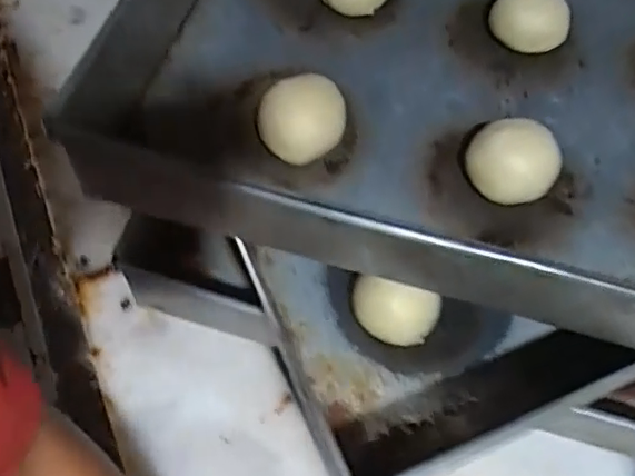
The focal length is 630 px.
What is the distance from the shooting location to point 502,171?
311mm

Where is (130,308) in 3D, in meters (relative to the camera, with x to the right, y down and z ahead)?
(-0.150, 0.056, 0.508)

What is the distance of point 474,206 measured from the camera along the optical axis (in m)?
0.32

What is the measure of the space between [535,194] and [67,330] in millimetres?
386

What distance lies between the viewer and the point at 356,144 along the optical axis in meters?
0.34

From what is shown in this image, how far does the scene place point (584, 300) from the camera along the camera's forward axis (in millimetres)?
265

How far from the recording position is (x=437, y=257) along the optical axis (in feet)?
0.87

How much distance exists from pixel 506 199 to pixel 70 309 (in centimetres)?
36.6

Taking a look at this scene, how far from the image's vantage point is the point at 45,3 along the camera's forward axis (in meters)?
0.67

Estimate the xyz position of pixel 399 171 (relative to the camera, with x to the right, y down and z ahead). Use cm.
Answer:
(4.4, -3.6, 33.7)

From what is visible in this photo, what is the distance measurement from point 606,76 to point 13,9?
1.947 feet

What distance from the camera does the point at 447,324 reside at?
36.8cm

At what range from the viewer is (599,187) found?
13.36 inches

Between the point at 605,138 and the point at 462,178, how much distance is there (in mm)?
97

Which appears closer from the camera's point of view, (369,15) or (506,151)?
(506,151)

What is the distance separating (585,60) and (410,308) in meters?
0.19

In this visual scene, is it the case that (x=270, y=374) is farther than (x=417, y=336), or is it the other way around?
(x=270, y=374)

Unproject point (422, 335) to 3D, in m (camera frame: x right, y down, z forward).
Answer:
(0.060, 0.055, 0.363)

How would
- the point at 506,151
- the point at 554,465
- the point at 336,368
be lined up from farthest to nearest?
the point at 554,465, the point at 336,368, the point at 506,151

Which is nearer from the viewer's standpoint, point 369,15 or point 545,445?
point 369,15

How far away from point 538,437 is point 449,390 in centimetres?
16.3

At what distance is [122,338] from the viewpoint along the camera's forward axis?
0.50 m

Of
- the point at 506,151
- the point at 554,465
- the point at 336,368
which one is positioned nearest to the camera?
the point at 506,151
